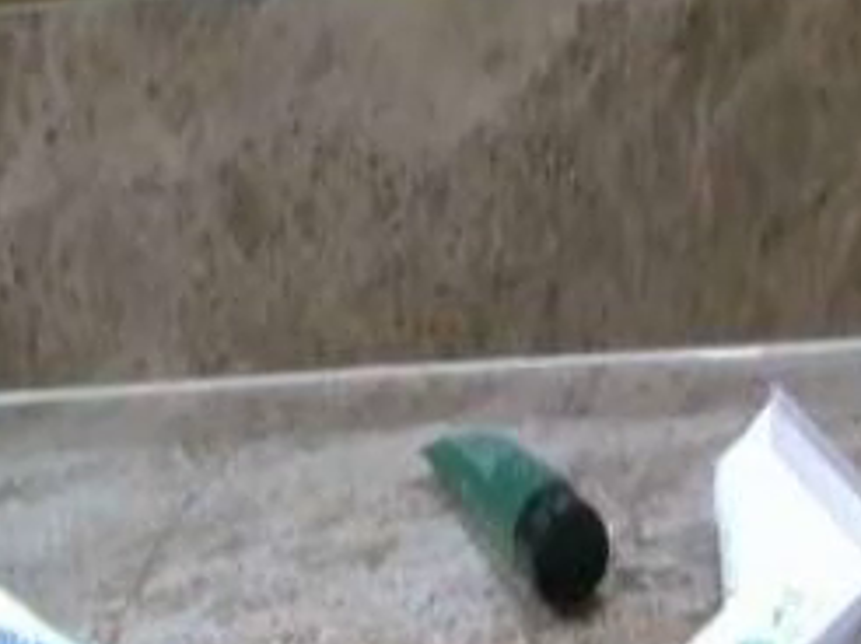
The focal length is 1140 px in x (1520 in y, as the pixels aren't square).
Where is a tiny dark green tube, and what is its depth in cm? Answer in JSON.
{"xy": [547, 533], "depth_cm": 32.9}
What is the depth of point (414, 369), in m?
0.477
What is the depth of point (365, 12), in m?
0.443
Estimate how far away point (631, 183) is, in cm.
45.5
